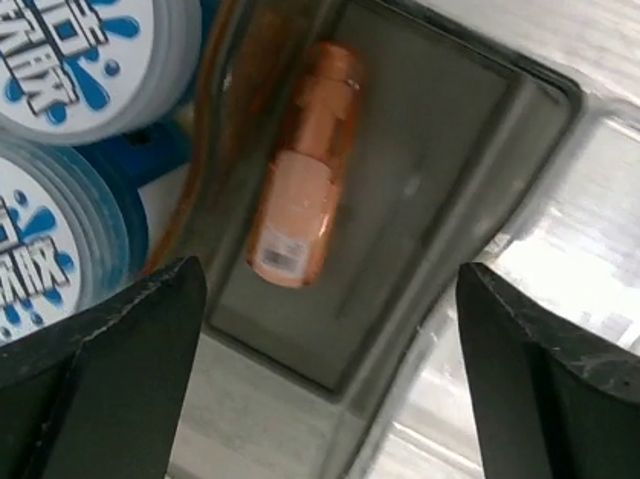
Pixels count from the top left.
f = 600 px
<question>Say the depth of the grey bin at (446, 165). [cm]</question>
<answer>About 20.1 centimeters.</answer>
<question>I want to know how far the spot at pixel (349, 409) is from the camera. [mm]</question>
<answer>Depth: 247 millimeters.</answer>
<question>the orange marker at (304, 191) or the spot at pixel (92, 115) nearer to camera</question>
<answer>The spot at pixel (92, 115).</answer>
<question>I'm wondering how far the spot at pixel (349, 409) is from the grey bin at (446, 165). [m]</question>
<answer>approx 0.109 meters</answer>
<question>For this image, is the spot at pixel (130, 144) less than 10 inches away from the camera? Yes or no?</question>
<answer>yes</answer>
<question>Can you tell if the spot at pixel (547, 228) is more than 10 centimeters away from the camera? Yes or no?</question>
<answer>yes</answer>
